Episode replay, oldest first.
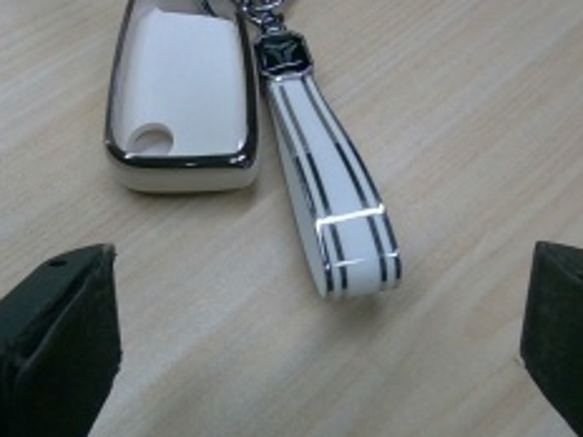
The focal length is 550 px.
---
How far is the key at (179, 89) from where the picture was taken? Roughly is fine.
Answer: 15 centimeters.
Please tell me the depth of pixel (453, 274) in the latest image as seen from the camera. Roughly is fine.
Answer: 14 centimeters.
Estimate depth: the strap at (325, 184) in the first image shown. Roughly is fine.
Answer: 13 centimeters.
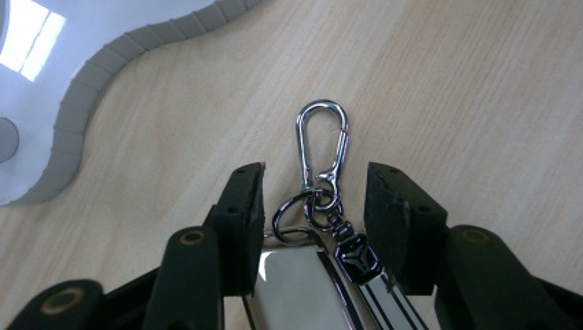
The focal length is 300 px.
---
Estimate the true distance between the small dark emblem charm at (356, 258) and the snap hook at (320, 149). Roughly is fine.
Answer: 5 centimeters.
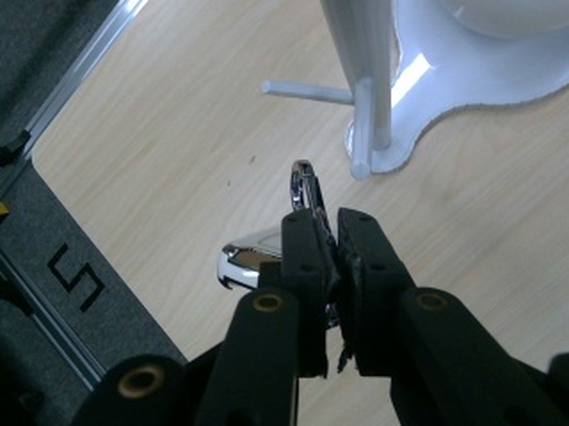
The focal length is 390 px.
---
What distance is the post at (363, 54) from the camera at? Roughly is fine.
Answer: 14 centimeters.
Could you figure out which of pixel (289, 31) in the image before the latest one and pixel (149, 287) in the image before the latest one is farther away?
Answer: Pixel (289, 31) in the image before the latest one.
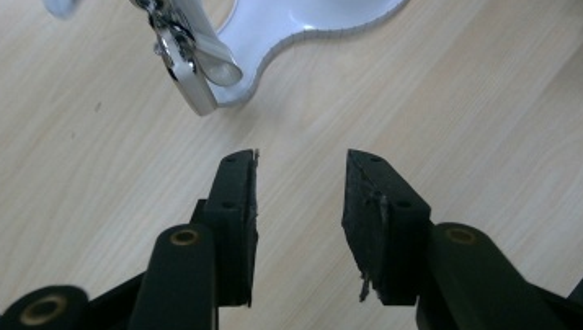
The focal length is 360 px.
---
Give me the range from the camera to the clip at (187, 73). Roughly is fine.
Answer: 19 centimeters.
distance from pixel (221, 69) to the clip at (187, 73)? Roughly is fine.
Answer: 5 centimeters.
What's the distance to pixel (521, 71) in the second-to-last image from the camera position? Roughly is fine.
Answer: 30 centimeters.
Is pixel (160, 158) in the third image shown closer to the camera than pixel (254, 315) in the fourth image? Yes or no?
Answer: No.
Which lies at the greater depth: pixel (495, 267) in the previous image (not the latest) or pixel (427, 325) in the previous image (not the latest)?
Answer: Pixel (495, 267) in the previous image (not the latest).
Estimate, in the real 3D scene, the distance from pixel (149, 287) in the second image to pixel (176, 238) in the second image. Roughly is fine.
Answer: 1 centimeter.
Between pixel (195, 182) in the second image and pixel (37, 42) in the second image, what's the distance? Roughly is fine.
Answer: 9 centimeters.
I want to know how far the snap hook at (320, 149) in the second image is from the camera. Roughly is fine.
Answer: 13 centimeters.
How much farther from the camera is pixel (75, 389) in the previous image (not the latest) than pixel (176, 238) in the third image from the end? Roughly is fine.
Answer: 107 centimeters.
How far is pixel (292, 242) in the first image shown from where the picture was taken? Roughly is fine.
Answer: 14 centimeters.
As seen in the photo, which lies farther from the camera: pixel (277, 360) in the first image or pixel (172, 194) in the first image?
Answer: Pixel (172, 194) in the first image.
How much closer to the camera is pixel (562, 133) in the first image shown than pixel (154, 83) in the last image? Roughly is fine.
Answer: 13 centimeters.
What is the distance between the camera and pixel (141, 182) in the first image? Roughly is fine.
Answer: 14 centimeters.
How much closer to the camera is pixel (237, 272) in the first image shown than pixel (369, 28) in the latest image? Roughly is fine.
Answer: 16 centimeters.
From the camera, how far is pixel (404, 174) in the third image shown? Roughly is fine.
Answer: 34 centimeters.
